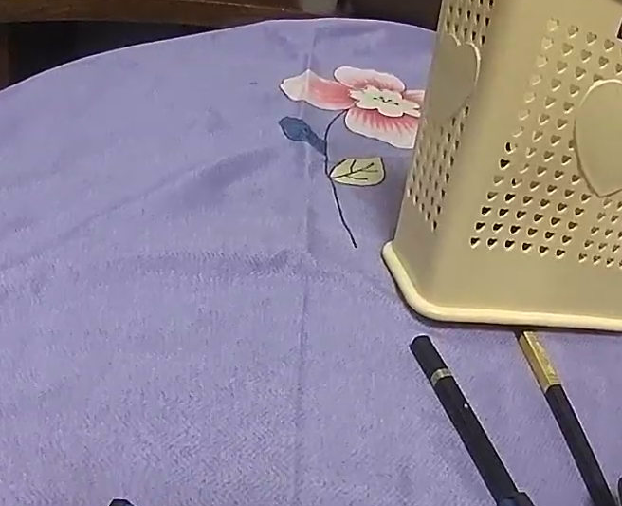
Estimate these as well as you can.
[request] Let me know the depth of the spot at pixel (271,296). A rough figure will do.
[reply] 24 cm
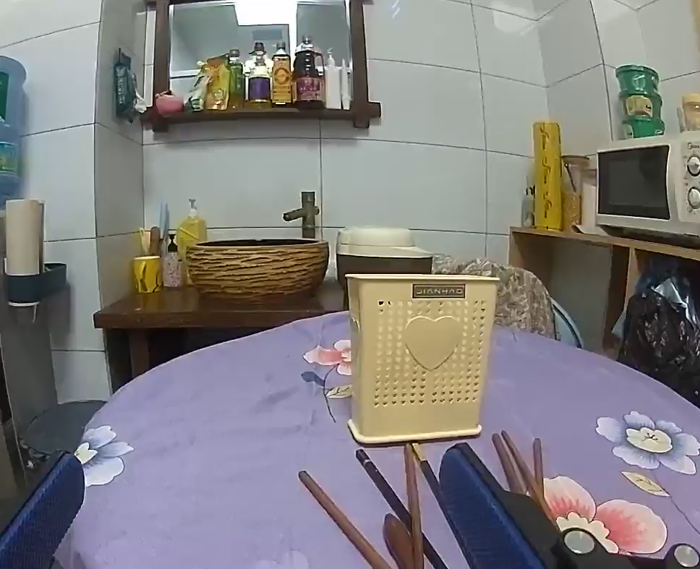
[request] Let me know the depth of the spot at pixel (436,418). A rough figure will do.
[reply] 41 cm
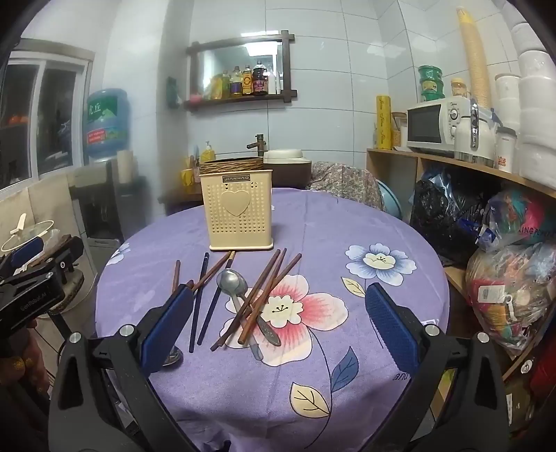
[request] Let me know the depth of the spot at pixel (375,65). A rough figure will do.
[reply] 113 cm
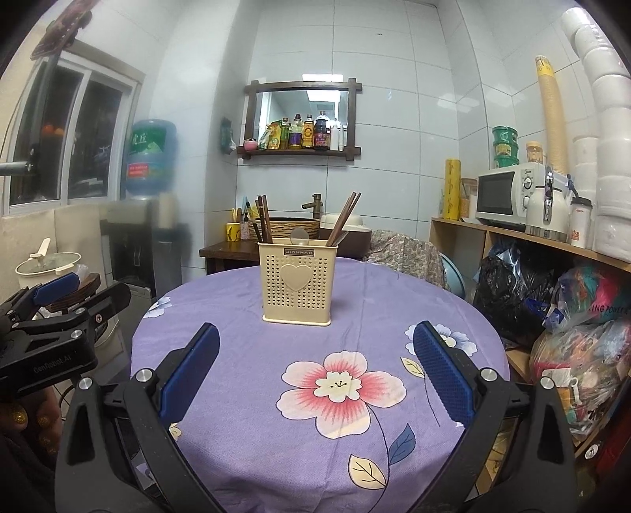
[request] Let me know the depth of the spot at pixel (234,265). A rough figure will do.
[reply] 119 cm
